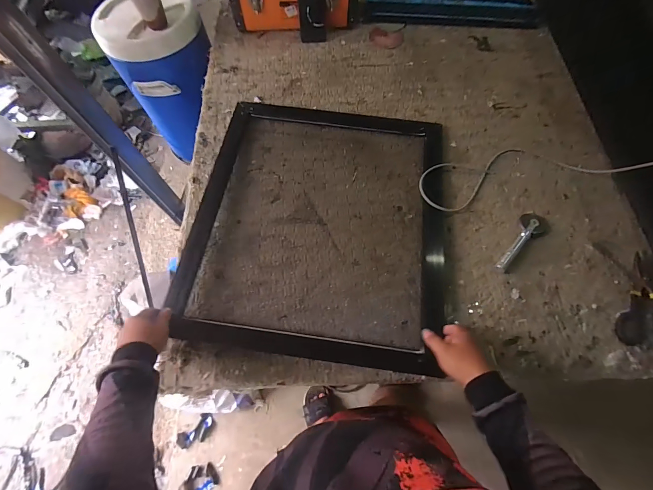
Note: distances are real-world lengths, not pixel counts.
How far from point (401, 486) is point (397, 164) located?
2.095 ft

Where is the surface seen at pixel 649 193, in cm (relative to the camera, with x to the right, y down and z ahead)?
(72.4, -11.4, 69.8)

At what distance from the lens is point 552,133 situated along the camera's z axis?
0.772m

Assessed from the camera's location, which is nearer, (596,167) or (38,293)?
(596,167)

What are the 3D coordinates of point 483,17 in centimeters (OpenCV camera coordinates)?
(45.5, -65.9, 90.1)

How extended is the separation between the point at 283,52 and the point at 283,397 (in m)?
1.262

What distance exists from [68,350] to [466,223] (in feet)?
6.213

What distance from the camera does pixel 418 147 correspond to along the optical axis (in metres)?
0.769

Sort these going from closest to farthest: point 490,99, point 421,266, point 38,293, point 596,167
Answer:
point 421,266
point 596,167
point 490,99
point 38,293

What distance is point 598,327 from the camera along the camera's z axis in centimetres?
59.7

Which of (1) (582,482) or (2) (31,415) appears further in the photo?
(2) (31,415)

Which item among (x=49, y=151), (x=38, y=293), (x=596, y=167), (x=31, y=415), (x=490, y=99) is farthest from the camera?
(x=49, y=151)

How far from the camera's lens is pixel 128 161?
1119 mm

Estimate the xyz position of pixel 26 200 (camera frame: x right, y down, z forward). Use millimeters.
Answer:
(-1630, -240, 1692)

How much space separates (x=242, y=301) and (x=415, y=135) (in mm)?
574

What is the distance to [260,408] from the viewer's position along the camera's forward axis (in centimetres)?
127.8

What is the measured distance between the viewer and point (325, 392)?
4.221 feet

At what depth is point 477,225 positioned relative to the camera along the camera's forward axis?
2.249 ft

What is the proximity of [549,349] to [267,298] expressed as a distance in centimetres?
55.2

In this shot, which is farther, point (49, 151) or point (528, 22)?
point (49, 151)

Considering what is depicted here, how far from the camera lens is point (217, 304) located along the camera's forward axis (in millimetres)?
625

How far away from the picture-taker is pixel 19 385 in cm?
145.8

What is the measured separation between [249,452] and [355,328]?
978mm
